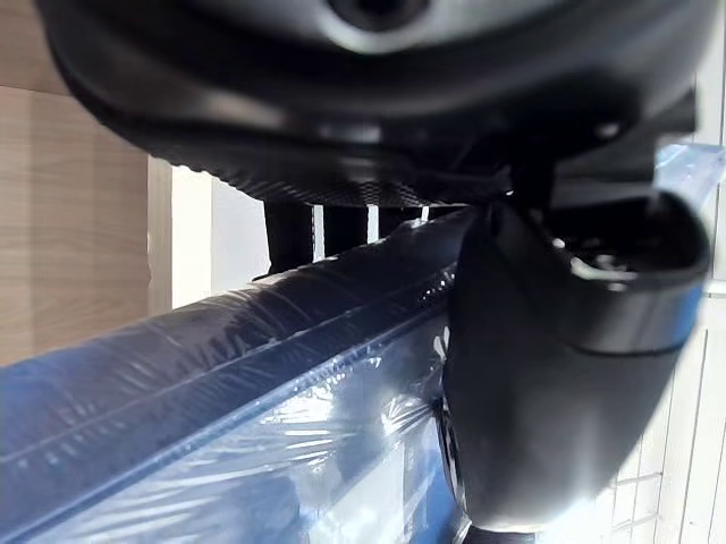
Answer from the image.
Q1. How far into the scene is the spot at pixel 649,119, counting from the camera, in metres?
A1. 0.044 metres

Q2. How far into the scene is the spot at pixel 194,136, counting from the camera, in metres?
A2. 0.048 metres

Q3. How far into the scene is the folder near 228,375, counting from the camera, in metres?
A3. 0.062 metres

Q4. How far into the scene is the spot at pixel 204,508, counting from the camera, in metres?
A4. 0.056 metres

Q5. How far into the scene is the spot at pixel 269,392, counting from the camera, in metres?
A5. 0.061 metres

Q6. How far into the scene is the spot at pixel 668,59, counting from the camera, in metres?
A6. 0.041 metres

